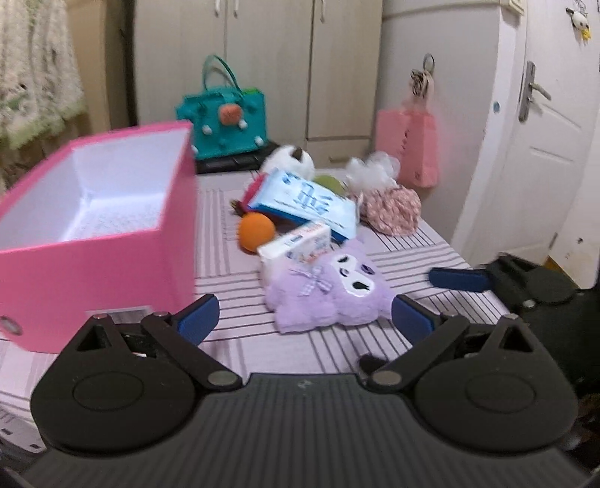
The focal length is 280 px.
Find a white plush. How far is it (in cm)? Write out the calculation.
Pixel: (282, 158)
Edges: (267, 157), (313, 165)
Apparent span = sqrt((313 - 267)**2 + (165 - 157)**2) = 47 px
Actual span ~ 6.6 cm
Distance from the camera = focal length * actual span / apparent span = 280 * 6.6 / 47 = 39.3 cm
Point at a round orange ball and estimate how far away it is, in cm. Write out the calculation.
Pixel: (255, 229)
Edges: (239, 241), (269, 218)
Apparent span = sqrt((269 - 239)**2 + (241 - 218)**2) = 38 px
Actual span ~ 4.0 cm
Distance from the camera = focal length * actual span / apparent span = 280 * 4.0 / 38 = 29.5 cm
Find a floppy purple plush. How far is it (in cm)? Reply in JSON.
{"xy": [342, 288], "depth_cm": 21.3}
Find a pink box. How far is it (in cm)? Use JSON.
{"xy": [98, 228], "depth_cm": 30.6}
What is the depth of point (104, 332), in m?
0.071
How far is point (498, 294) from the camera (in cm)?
16.1
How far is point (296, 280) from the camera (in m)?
0.221
